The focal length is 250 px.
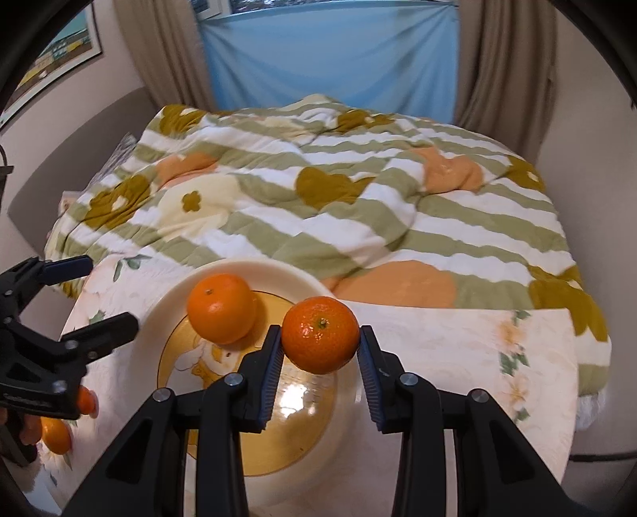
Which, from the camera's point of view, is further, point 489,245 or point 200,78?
point 200,78

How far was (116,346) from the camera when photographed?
0.316ft

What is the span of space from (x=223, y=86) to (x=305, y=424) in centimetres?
162.4

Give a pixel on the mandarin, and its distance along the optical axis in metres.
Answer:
(321, 334), 0.103 metres

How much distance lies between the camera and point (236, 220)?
0.562 m

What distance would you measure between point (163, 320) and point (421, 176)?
591mm

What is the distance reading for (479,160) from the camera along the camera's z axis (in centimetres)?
57.8

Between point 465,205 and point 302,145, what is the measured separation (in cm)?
55.1

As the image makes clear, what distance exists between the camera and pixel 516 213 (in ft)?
1.552

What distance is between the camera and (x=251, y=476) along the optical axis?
0.127 metres

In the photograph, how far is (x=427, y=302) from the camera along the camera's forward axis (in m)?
0.345

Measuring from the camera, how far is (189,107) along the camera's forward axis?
0.761 metres

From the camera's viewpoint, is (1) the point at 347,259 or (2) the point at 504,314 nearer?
(2) the point at 504,314

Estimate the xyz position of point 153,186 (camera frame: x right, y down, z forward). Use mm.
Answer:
(-605, -312, 705)

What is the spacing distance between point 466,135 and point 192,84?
138.4 cm

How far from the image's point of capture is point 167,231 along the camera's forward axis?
583mm

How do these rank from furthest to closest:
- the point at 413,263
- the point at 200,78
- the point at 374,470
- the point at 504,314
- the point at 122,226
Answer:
the point at 200,78, the point at 122,226, the point at 413,263, the point at 504,314, the point at 374,470

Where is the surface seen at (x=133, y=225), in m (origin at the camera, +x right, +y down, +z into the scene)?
(-0.628, -0.158, 0.643)

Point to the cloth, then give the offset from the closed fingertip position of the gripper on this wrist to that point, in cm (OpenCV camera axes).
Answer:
(470, 342), offset (13.4, 2.7, 5.2)
